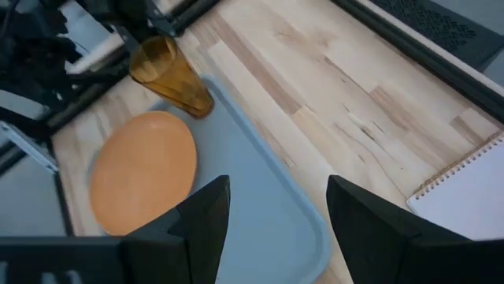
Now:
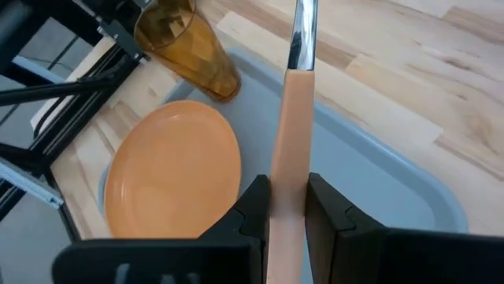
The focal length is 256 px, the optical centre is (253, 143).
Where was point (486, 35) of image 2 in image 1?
[392, 116]
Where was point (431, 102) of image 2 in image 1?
[341, 158]
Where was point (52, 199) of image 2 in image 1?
[49, 166]
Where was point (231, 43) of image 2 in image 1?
[214, 69]
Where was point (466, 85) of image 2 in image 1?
[368, 151]
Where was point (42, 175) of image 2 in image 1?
[44, 142]
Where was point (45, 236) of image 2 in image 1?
[38, 194]
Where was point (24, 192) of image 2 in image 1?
[26, 155]
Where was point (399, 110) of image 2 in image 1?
[318, 159]
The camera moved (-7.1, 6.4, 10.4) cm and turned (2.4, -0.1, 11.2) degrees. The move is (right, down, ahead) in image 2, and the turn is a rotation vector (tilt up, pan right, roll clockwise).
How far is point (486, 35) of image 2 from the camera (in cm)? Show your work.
Same point in image 1: (392, 116)
Lens distortion: small
Without the rotation = (392, 116) rotated by (-2.4, 0.1, -11.2) degrees = (385, 100)
Disparity in x = 385 - 486 = -101 px
Pixels from centre = 385 - 253 = 132 px
Depth = (focal length · move right - pixels from centre · move ahead) / disparity = (256 · (-7.1) - 132 · 10.4) / (-101) = (-1817.6 - 1372.8) / (-101) = -3190.4 / (-101) = 31.6 cm
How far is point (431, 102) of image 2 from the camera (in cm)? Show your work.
Same point in image 1: (341, 158)
Lens distortion: small
Without the rotation = (341, 158) rotated by (-2.4, 0.1, -11.2) degrees = (344, 151)
Disparity in x = 344 - 431 = -87 px
Pixels from centre = 344 - 253 = 91 px
Depth = (focal length · move right - pixels from centre · move ahead) / disparity = (256 · (-7.1) - 91 · 10.4) / (-87) = (-1817.6 - 946.4) / (-87) = -2764 / (-87) = 31.8 cm
